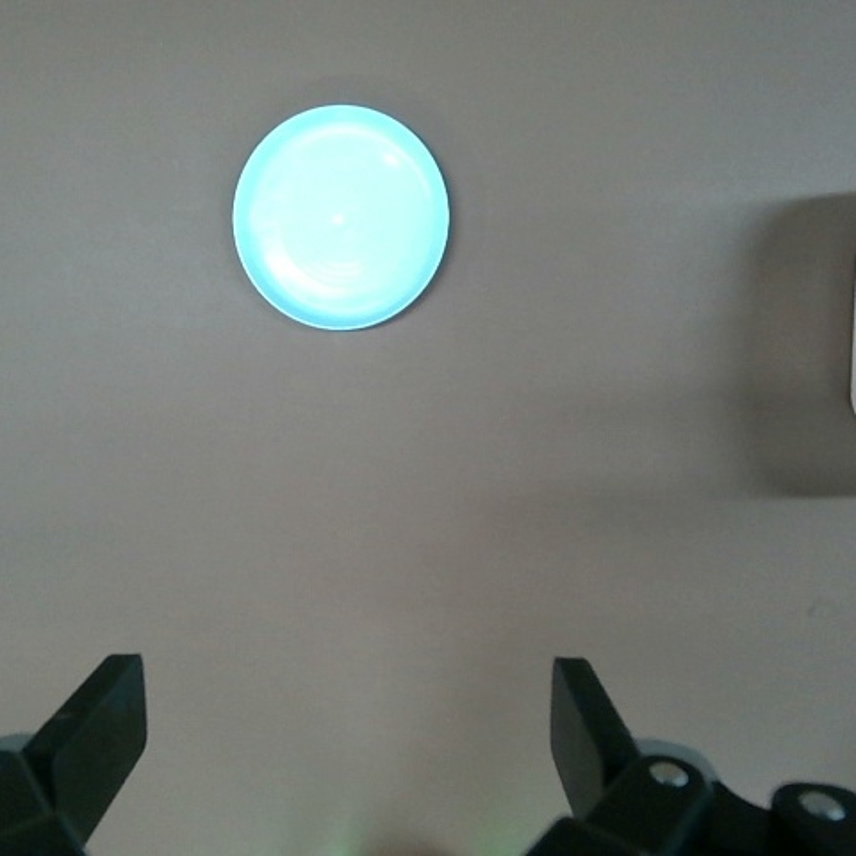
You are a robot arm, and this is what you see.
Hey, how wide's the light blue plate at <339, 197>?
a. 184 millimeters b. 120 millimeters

a

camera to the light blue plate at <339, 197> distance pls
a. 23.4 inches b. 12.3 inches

a

